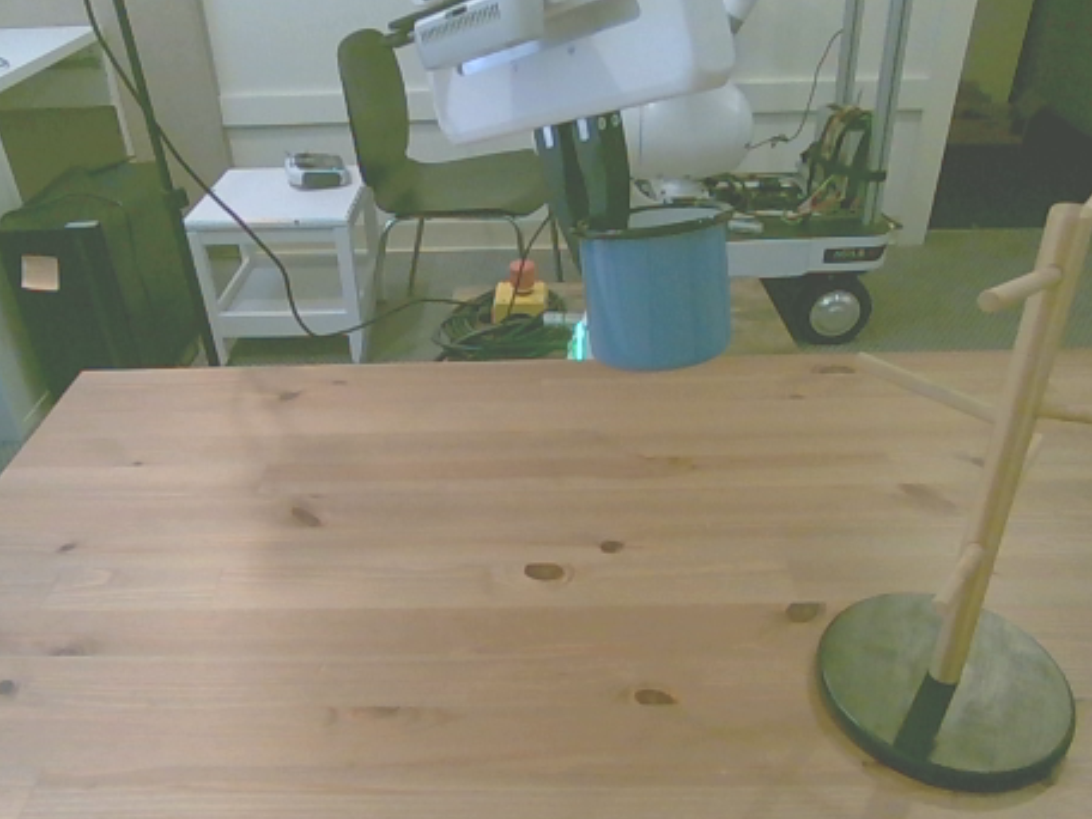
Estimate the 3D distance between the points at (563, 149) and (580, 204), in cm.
3.2
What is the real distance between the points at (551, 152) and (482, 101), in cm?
5.6
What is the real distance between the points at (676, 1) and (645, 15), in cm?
1.9
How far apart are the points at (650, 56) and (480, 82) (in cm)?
12.8
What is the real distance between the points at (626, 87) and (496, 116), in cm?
10.0
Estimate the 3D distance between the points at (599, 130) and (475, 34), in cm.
10.1
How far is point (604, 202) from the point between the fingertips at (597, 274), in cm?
4.4
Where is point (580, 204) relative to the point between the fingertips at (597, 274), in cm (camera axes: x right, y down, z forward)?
-1.2, -3.6, -2.3
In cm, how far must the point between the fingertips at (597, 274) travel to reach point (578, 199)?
4.7
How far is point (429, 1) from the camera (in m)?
0.547
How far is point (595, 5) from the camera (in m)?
0.479
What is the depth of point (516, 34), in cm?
52.5
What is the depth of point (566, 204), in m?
0.546
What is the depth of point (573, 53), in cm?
49.7
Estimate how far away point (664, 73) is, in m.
0.459
